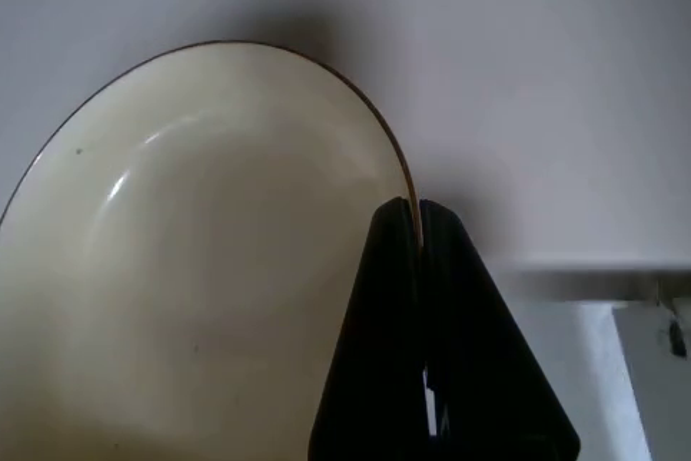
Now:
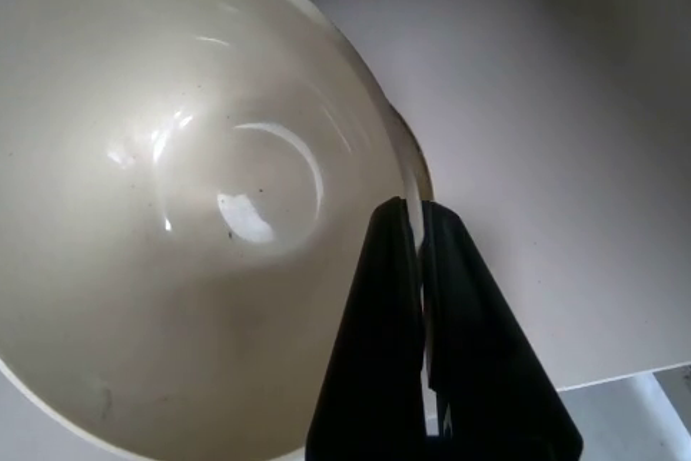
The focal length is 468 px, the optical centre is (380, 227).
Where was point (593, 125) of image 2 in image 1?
[689, 16]
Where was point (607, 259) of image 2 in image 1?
[668, 152]
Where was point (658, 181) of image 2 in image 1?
out of view
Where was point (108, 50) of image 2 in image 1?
out of view
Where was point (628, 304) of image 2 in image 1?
[678, 198]
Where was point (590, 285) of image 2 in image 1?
[644, 173]
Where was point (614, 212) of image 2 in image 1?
[687, 107]
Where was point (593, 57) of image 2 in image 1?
out of view
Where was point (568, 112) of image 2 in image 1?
out of view
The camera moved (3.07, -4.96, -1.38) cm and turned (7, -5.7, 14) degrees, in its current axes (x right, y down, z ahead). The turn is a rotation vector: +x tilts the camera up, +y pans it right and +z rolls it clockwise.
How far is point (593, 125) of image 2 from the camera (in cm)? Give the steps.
Match in image 1: (689, 16)
Lens distortion: small
Without the rotation = (689, 16) rotated by (-7, 5.7, -14) degrees = (684, -4)
Shift in y = -4 - 125 = -129 px
Pixels from centre = -4 - 227 = -231 px
Depth = (focal length * move down - pixels from centre * move ahead) / shift = (468 * (-4.96) - (-231) * (-1.38)) / (-129) = (-2321.28 - 318.78) / (-129) = -2640.06 / (-129) = 20.5 cm
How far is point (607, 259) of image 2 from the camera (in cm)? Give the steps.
Match in image 1: (668, 152)
Lens distortion: small
Without the rotation = (668, 152) rotated by (-7, 5.7, -14) degrees = (707, 130)
Shift in y = 130 - 259 = -129 px
Pixels from centre = 130 - 227 = -97 px
Depth = (focal length * move down - pixels from centre * move ahead) / shift = (468 * (-4.96) - (-97) * (-1.38)) / (-129) = (-2321.28 - 133.86) / (-129) = -2455.14 / (-129) = 19.0 cm
